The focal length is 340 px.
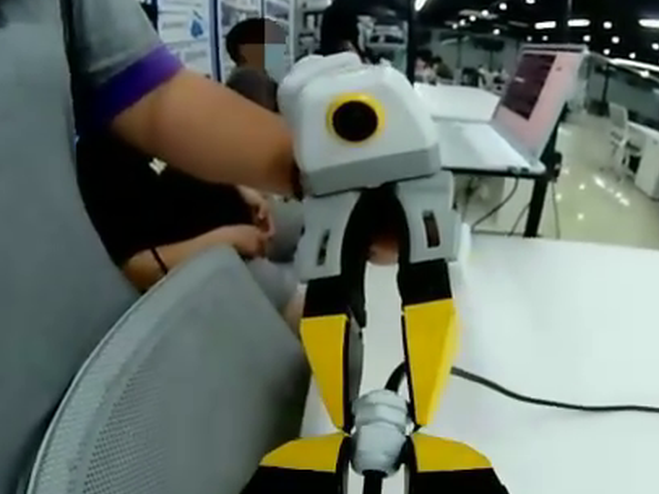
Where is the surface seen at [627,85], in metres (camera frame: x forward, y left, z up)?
(3.515, -4.671, 2.785)

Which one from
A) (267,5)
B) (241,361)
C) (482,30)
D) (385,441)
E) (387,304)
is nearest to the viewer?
(385,441)

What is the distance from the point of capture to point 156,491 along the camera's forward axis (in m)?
0.189

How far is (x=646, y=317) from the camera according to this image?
0.377 meters

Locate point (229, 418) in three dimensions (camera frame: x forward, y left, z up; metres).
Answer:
(0.276, 0.094, -0.153)

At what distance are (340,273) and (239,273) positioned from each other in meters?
0.215

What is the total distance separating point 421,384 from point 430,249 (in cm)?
6.4

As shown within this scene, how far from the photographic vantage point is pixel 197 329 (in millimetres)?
285

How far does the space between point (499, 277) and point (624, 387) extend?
268 mm

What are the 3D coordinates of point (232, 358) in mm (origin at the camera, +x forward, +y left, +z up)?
(310, 95, -105)

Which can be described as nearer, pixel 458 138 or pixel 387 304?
pixel 387 304

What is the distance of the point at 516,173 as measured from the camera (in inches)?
20.32

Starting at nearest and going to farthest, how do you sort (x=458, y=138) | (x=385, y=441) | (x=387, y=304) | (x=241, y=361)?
(x=385, y=441), (x=241, y=361), (x=387, y=304), (x=458, y=138)

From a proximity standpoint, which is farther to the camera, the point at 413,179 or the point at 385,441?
the point at 413,179

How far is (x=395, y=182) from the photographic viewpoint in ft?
0.622

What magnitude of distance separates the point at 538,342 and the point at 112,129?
22.33 inches

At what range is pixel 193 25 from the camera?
1.759 m

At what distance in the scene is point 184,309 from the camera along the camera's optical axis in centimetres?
28.0

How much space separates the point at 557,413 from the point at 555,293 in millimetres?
230

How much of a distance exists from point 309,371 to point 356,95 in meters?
0.344

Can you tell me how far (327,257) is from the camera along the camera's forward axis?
0.559 feet

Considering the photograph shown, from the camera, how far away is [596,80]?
12.947ft
